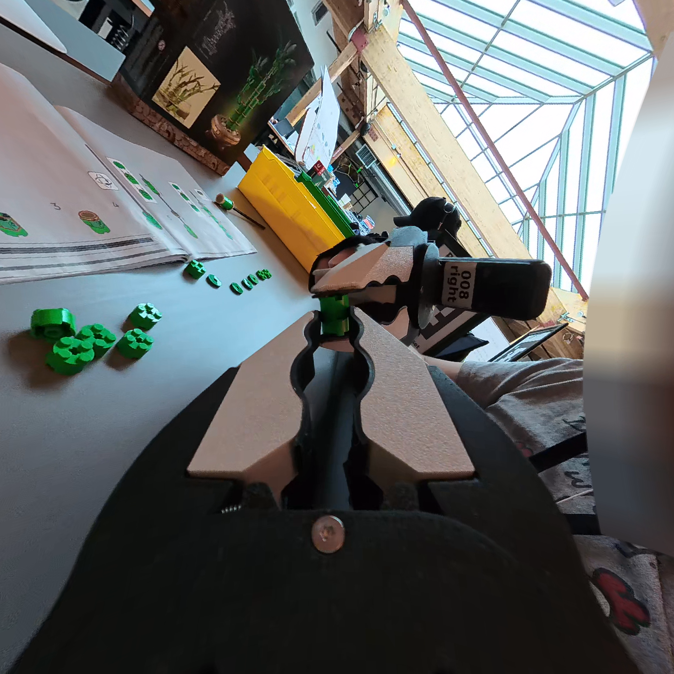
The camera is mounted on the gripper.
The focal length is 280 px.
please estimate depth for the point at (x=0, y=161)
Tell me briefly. 180 millimetres from the camera.
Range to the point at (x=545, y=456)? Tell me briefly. I'd estimate 281 millimetres.
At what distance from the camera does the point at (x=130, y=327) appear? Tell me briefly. The point at (x=130, y=327) sits about 185 millimetres away.
